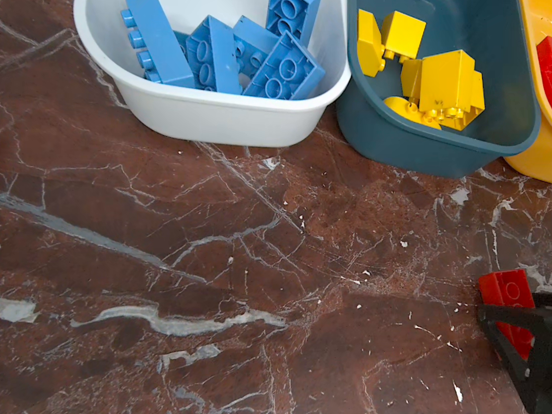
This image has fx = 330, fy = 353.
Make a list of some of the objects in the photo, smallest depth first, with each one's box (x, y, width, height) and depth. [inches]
- blue toy brick: [186, 16, 57, 78], 9.0 in
- blue toy brick: [243, 33, 82, 67], 9.3 in
- blue toy brick: [233, 16, 46, 62], 9.6 in
- yellow toy brick: [419, 50, 56, 70], 10.3 in
- yellow toy brick: [357, 9, 28, 68], 11.1 in
- yellow toy brick: [384, 96, 57, 33], 11.2 in
- yellow toy brick: [441, 71, 45, 59], 11.7 in
- yellow toy brick: [401, 59, 22, 46], 11.9 in
- yellow toy brick: [381, 11, 45, 52], 12.0 in

